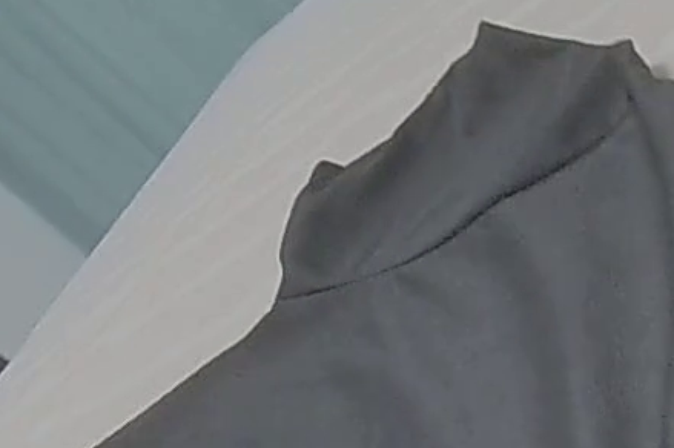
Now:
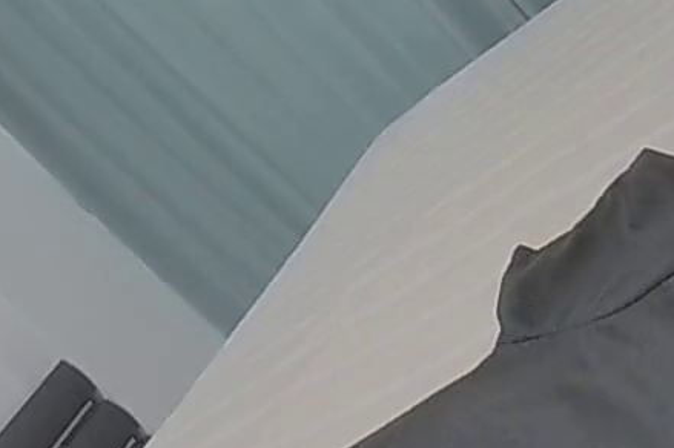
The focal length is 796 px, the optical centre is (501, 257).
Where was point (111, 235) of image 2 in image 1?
out of view
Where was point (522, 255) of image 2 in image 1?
[323, 174]
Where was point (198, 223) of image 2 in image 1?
[72, 154]
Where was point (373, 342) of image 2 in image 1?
[178, 289]
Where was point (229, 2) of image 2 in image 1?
out of view
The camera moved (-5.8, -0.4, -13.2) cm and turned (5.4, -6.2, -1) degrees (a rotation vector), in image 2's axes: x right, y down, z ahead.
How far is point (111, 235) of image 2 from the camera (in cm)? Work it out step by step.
Same point in image 1: out of view, so can't triangulate
Depth: about 265.6 cm
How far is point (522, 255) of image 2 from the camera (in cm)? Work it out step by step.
Same point in image 1: (323, 174)
Lens distortion: small
Corrected for the turn = (323, 174) rotated by (-5.4, 6.2, 1) degrees = (413, 248)
Shift in x = 413 - 522 = -109 px
Pixels from centre = 413 - 501 = -88 px
Depth = (focal length * move right - pixels from centre * move ahead) / shift = (796 * (-5.8) - (-88) * (-13.2)) / (-109) = (-4616.8 - 1161.6) / (-109) = -5778.4 / (-109) = 53.0 cm
